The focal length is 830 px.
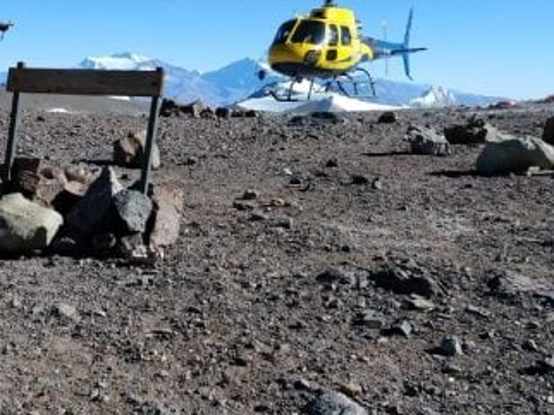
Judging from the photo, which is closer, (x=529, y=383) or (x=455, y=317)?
(x=529, y=383)

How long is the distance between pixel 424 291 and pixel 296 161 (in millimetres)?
5936

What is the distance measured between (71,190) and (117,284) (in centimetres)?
153

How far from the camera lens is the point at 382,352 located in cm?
490

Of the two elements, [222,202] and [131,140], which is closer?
[222,202]

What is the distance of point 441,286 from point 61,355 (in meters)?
2.73

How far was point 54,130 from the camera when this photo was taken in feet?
45.9

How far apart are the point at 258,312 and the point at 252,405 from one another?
1.29 m

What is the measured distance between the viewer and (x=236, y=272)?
20.4 ft

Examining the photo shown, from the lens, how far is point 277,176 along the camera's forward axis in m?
10.4

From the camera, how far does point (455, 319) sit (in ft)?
17.7

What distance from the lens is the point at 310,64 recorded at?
105ft

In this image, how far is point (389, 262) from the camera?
6508mm

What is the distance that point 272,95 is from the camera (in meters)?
34.6

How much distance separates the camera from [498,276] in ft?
19.9

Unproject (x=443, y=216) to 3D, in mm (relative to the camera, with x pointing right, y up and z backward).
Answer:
(1599, -79, -8251)

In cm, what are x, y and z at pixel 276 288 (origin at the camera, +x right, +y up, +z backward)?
(-2, -57, -589)

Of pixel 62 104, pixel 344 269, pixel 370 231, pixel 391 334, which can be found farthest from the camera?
pixel 62 104

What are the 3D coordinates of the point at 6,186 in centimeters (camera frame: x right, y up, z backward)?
(-236, 18, -702)

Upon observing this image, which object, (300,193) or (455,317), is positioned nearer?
(455,317)

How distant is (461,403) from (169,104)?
15454 millimetres

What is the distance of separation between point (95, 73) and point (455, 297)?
3.79m

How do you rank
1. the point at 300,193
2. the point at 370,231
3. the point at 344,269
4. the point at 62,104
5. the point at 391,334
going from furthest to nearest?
the point at 62,104 → the point at 300,193 → the point at 370,231 → the point at 344,269 → the point at 391,334
